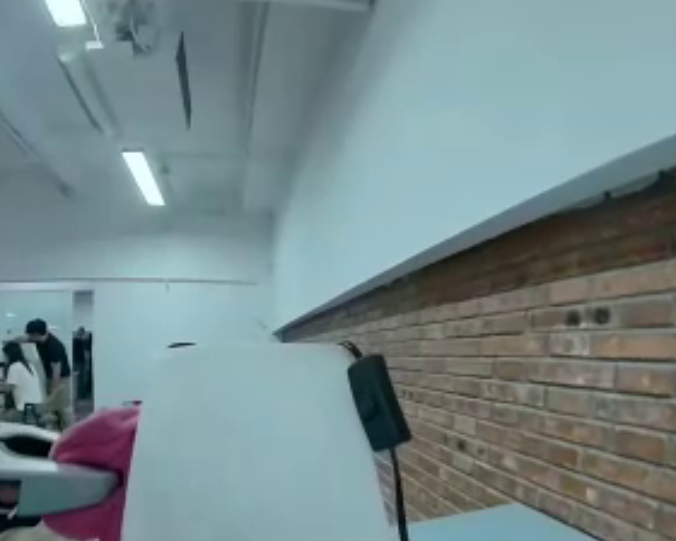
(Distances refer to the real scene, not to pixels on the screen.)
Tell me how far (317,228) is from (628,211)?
1905 millimetres

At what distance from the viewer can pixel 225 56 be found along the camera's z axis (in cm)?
246.8

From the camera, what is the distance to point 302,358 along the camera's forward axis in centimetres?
21.5

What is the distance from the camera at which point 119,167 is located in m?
3.881

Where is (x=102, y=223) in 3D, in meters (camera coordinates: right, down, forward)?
(-2.946, -0.735, 4.248)

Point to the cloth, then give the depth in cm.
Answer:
[112, 440], 20.9 cm

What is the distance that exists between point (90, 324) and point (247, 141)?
300.0 cm

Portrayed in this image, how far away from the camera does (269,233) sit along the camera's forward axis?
4.711 meters

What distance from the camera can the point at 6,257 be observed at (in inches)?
150.03

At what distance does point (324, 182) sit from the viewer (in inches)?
89.38

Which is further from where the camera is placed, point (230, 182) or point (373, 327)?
point (230, 182)

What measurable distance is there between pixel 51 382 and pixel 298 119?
358.7 cm

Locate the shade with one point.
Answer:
(245, 464)

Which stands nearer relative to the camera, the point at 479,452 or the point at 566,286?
the point at 566,286

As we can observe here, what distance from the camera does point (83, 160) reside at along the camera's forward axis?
364.6 centimetres

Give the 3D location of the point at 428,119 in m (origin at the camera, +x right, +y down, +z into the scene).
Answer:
(0.267, -0.458, 1.099)

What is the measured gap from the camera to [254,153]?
11.431 ft

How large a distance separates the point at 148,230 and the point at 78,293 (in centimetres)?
122.2

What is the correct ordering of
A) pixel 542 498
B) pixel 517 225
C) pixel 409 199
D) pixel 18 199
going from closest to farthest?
pixel 542 498 < pixel 517 225 < pixel 409 199 < pixel 18 199
